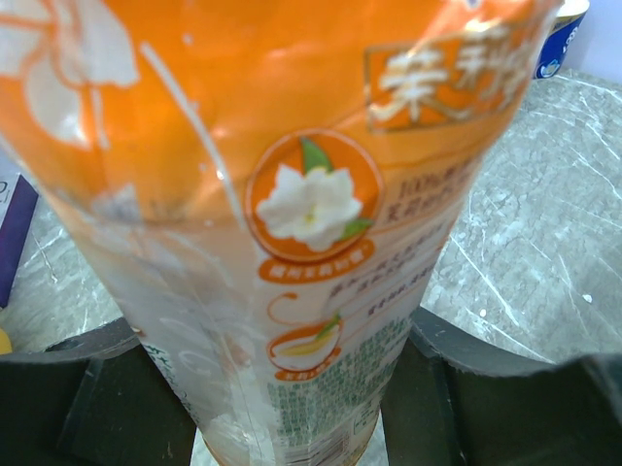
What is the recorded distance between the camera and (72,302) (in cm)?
41.1

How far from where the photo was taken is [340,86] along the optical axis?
0.138 feet

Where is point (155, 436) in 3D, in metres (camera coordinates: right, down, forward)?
(-0.038, 0.050, 0.093)

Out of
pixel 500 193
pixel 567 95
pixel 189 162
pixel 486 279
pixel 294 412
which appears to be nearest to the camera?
pixel 189 162

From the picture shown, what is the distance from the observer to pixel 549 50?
594 millimetres

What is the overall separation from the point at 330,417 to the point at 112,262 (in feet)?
0.191

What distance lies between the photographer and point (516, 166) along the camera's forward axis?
501mm

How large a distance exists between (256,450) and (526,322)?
348 mm

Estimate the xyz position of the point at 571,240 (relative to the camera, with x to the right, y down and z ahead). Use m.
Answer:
(0.292, 0.005, 0.419)

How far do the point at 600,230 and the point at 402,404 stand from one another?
45.2cm

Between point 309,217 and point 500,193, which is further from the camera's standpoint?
point 500,193

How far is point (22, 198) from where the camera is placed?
0.491m

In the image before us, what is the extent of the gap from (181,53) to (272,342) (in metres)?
0.043

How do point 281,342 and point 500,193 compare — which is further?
point 500,193

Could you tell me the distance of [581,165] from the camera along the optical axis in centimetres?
49.4

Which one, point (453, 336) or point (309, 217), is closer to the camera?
point (309, 217)

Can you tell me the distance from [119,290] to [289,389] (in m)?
0.035

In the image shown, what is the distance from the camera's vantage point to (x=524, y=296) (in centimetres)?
38.0

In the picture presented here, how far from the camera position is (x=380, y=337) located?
74 millimetres

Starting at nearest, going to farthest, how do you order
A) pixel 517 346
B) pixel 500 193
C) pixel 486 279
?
pixel 517 346 < pixel 486 279 < pixel 500 193

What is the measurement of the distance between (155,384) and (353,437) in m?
0.054

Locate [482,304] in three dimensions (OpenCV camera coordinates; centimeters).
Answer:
(17.2, 6.9, 37.8)

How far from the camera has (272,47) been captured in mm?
40
